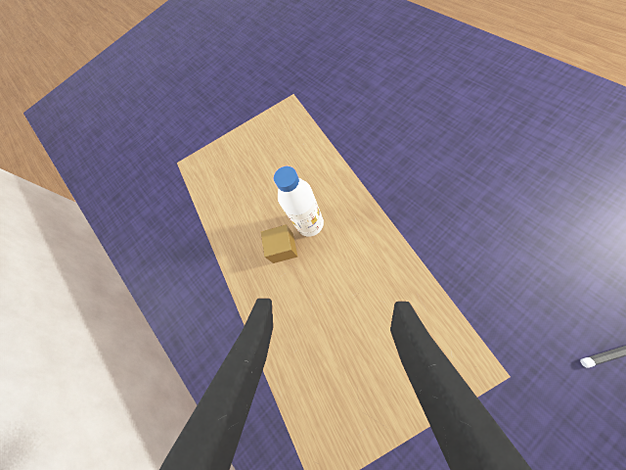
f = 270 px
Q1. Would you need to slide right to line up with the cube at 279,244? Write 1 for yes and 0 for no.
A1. 0

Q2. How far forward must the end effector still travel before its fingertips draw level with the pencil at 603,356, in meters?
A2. That'd be 0.137 meters.

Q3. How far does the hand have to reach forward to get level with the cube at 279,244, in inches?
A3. 10.7 inches in the pointing direction.

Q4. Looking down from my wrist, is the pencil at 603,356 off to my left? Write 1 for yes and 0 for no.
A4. 0

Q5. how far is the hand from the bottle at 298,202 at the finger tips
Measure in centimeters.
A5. It's 23.8 centimeters.

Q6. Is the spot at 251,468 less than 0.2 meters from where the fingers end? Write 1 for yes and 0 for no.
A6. 0

